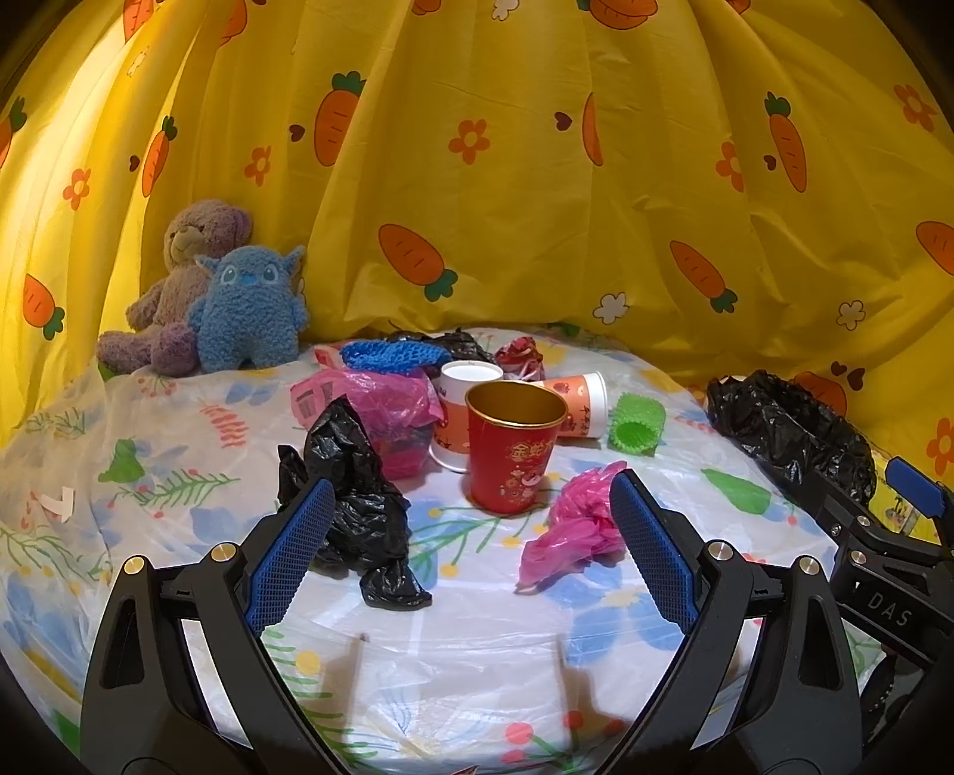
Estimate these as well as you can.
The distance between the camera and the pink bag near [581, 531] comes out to 18.8cm.
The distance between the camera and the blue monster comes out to 45.3cm.
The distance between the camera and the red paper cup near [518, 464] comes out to 23.5cm.
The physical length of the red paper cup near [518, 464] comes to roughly 10.0cm.
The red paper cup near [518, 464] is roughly 5.6cm across.
